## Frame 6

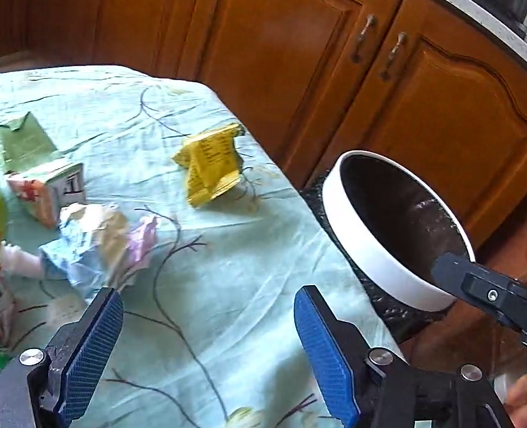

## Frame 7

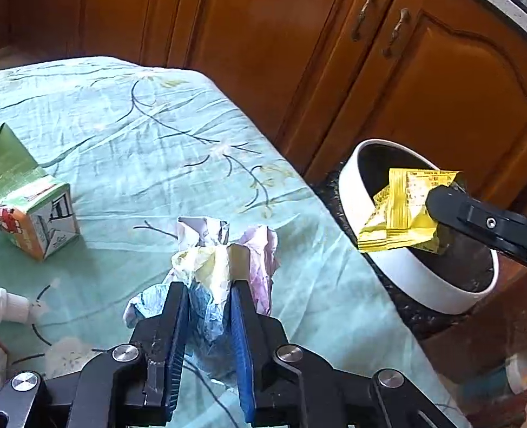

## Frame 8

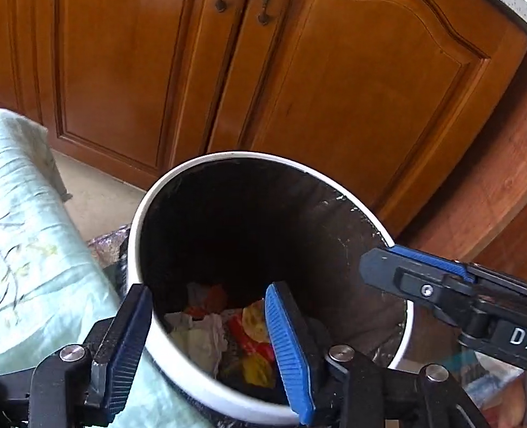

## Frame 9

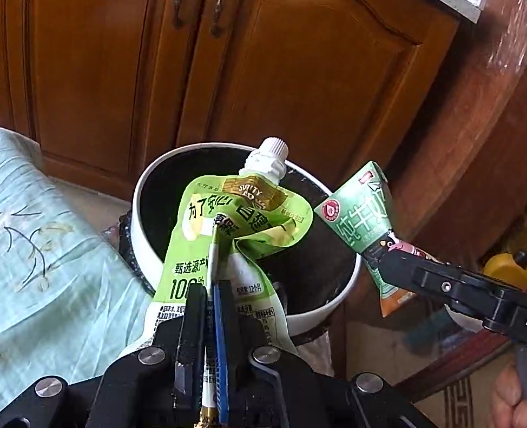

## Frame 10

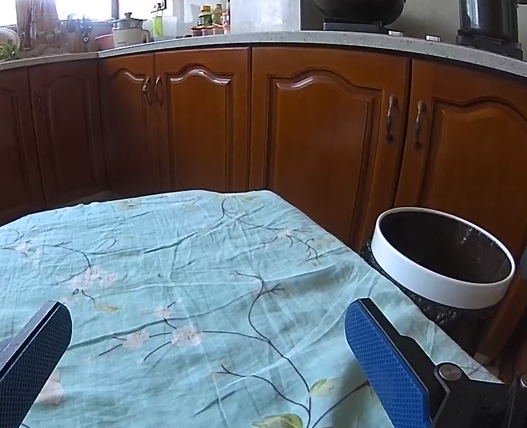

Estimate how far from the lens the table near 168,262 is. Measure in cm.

36 cm

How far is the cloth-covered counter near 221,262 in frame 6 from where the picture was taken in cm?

24 cm

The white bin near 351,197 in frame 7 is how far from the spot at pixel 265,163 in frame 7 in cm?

8 cm

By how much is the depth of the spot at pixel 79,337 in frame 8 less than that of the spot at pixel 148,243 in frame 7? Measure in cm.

5 cm

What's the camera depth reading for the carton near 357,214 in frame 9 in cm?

19 cm

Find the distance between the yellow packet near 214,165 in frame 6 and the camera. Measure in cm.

25 cm

